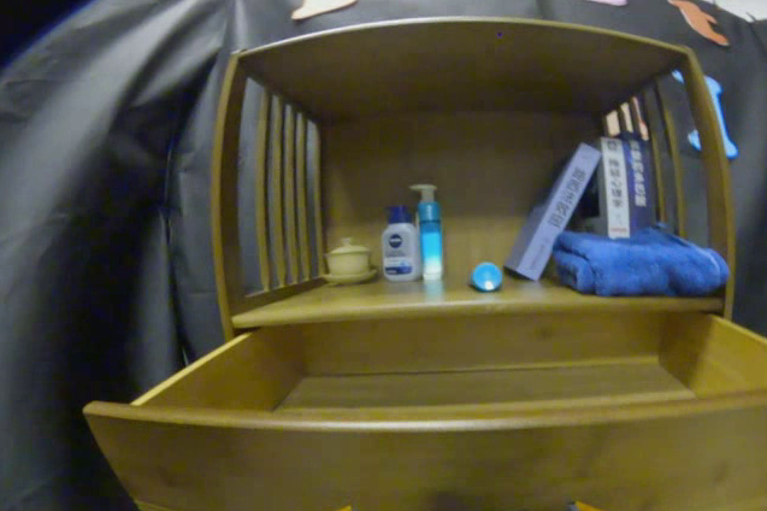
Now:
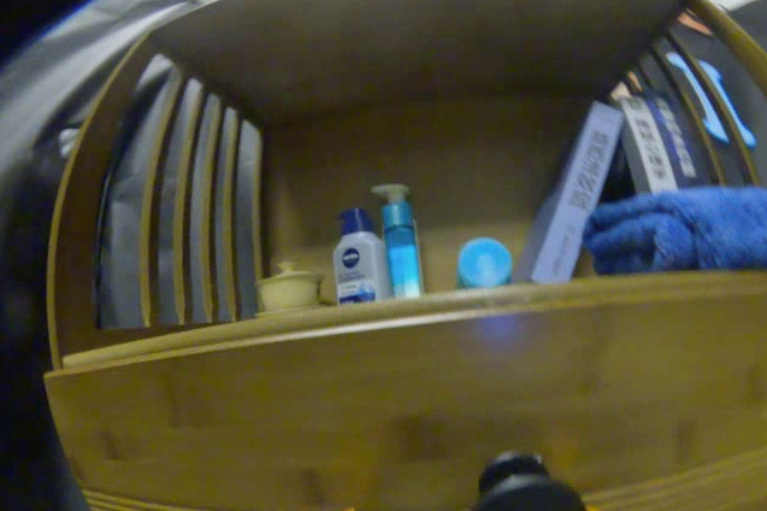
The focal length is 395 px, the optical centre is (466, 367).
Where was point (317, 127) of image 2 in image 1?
[365, 125]
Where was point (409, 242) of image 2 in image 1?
[436, 230]
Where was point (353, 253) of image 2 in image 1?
[397, 238]
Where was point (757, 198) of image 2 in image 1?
[641, 254]
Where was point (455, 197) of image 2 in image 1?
[471, 194]
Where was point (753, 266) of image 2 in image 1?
[628, 295]
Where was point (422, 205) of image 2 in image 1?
[446, 197]
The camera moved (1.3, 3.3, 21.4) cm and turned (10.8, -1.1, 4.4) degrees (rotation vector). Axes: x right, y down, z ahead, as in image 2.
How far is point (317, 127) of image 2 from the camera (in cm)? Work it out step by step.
Match in image 1: (365, 125)
Lens distortion: too large to triangulate
Depth: about 45.1 cm
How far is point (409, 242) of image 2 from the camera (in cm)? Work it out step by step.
Match in image 1: (436, 230)
Lens distortion: too large to triangulate
Depth: about 42.2 cm
